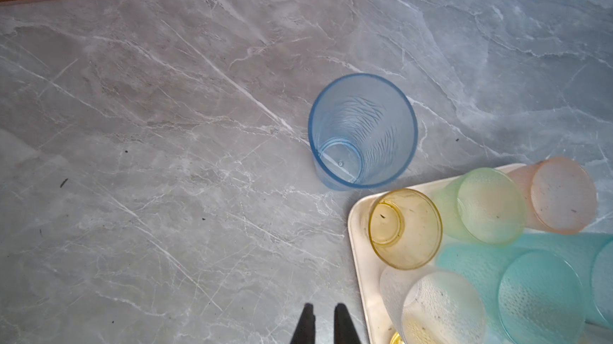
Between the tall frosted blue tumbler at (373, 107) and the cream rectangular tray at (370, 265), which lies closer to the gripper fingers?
The tall frosted blue tumbler
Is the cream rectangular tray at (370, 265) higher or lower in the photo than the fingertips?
Higher
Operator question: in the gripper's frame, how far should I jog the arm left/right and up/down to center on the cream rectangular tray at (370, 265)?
0.060 m right / 0.135 m down
